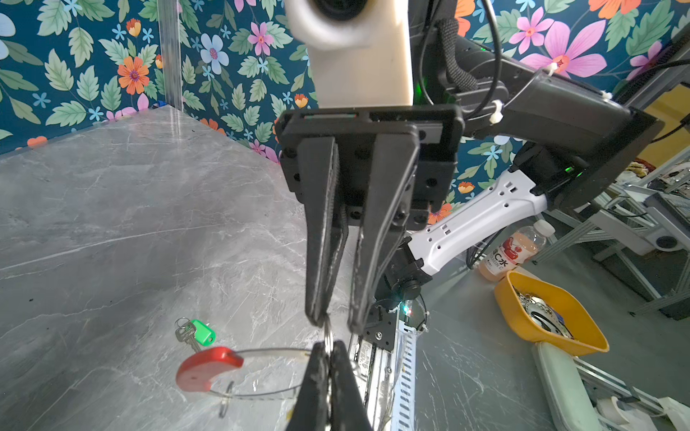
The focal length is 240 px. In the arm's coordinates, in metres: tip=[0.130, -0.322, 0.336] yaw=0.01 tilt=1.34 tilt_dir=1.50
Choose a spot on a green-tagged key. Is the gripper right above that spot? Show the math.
Green-tagged key: at (205, 334)
Spot straight below the gripper: below the picture
Offset right in the picture ≈ -0.091 m
Offset up in the picture ≈ 0.134 m
Picture right, in the arm's axes = (cos(yaw), sin(yaw)) = (cos(0.01), sin(0.01)) = (1.000, 0.010)
Picture up, in the arm's axes = (-sin(yaw), cos(yaw)) = (-0.010, 1.000)
Move = offset right × picture right + offset up × picture up = -0.091 × (1.000, 0.010) + 0.134 × (-0.010, 1.000) = (-0.092, 0.133) m
Target = tip + move = (0.130, -0.322) + (-0.092, 0.133) = (0.038, -0.189) m
Length of the move = √((-0.092)² + 0.133²) = 0.162 m
Lined up (within 0.02 m)? 0.162 ≥ 0.02, so no
